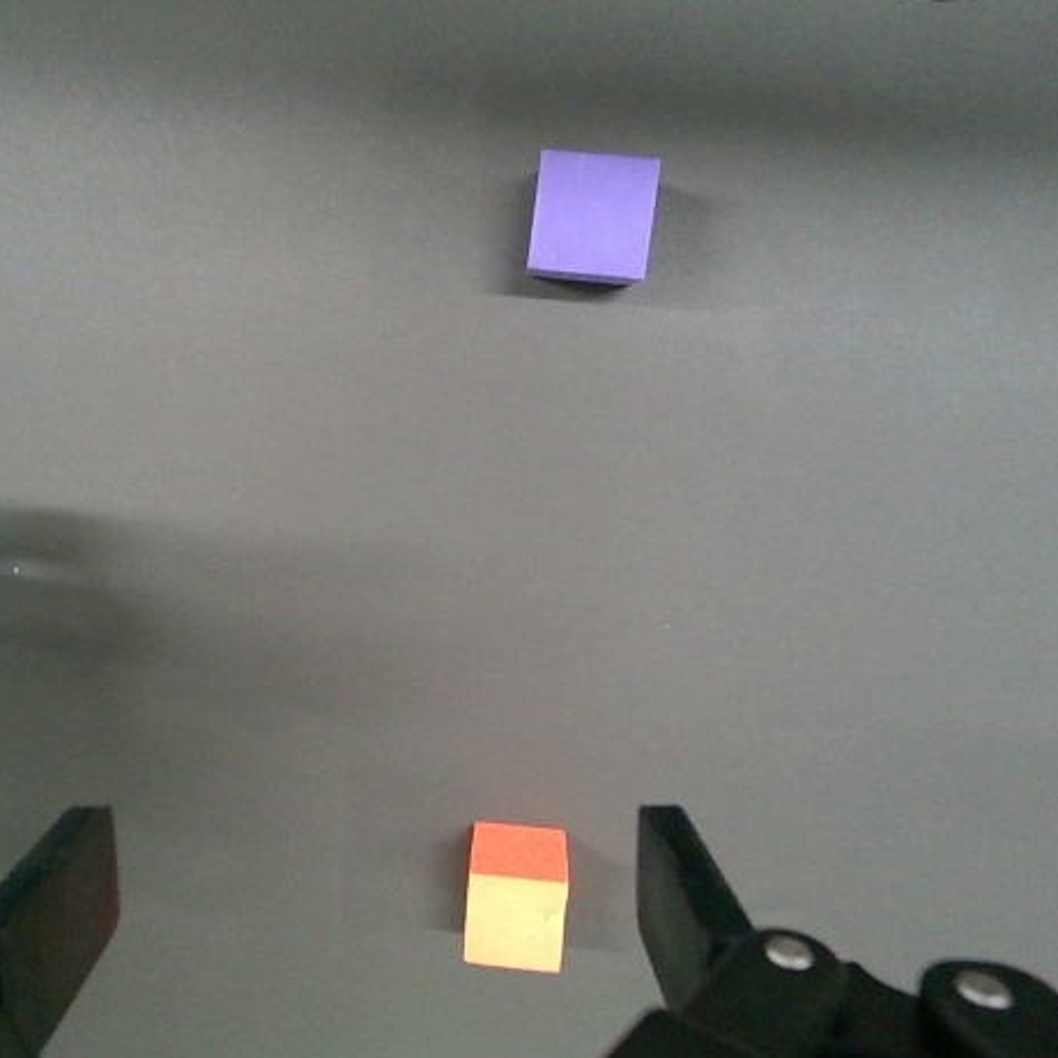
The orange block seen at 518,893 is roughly 6.2 cm across.
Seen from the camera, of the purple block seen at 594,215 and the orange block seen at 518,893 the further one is the orange block.
